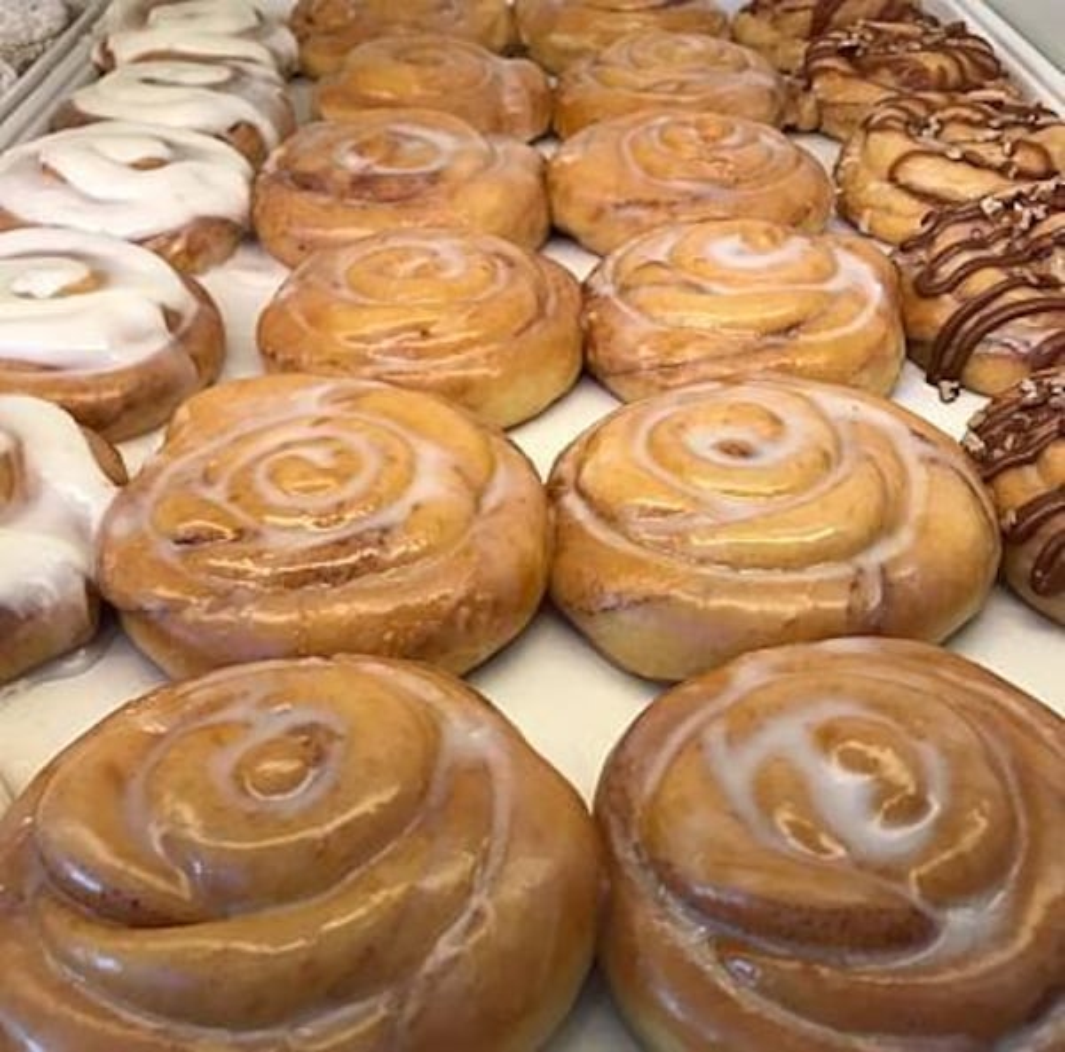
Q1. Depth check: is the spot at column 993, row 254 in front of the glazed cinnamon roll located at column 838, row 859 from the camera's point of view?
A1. No.

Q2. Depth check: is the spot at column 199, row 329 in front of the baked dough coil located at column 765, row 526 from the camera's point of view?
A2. No.

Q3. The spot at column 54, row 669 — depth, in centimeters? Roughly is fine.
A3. About 58 centimeters.

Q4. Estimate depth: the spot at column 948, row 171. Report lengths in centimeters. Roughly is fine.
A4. About 75 centimeters.

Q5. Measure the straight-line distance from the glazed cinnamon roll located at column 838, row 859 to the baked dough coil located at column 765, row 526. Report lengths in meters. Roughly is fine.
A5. About 0.11 meters.

